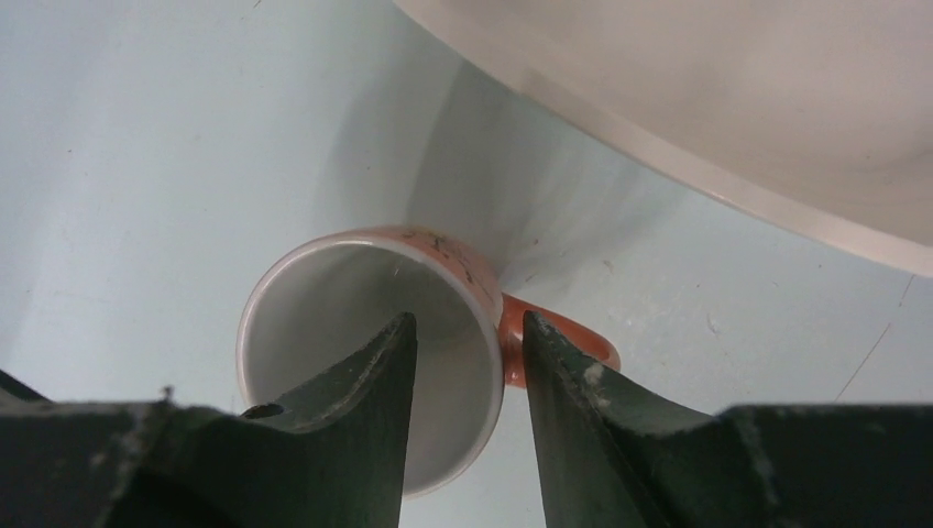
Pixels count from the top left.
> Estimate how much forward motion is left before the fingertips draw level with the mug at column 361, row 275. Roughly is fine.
Roughly 4 cm
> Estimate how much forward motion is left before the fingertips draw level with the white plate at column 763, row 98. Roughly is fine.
Roughly 10 cm
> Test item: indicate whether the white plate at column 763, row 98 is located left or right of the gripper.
Right
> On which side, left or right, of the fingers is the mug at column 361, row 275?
Left
